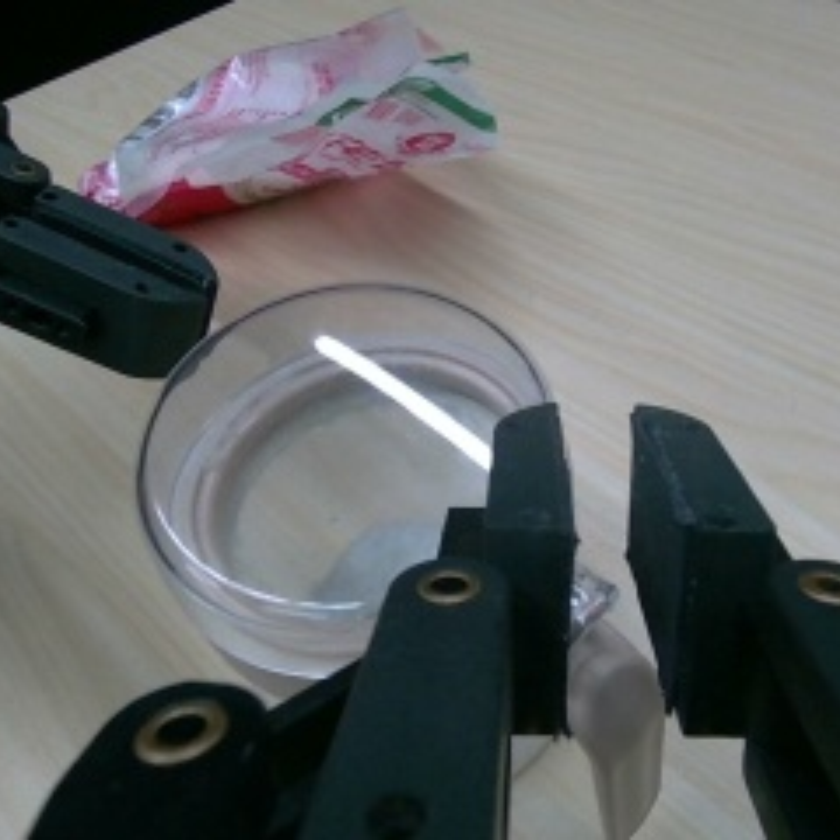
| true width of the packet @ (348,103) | 6.5 cm |
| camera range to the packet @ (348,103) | 27.1 cm |
